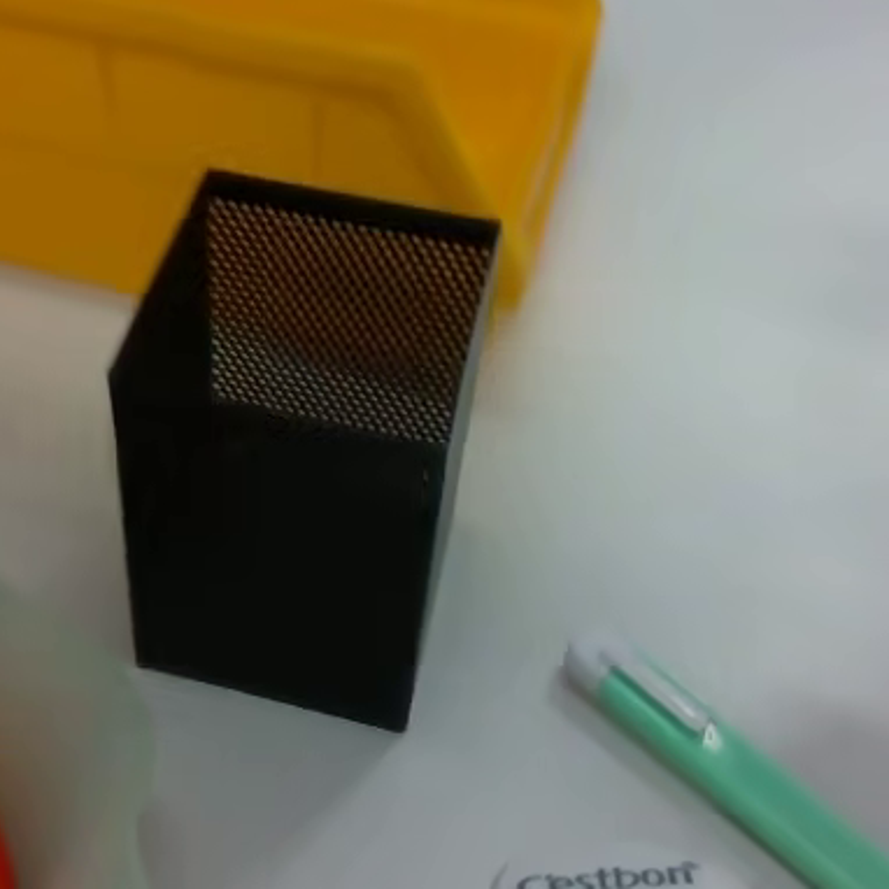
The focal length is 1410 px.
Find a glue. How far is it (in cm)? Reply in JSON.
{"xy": [734, 773], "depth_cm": 33.9}
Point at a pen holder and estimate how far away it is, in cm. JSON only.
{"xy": [303, 471], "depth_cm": 29.4}
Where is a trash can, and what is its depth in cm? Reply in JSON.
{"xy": [217, 31], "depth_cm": 36.6}
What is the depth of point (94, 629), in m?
0.378
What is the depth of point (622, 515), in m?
0.408
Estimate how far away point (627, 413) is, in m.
0.436
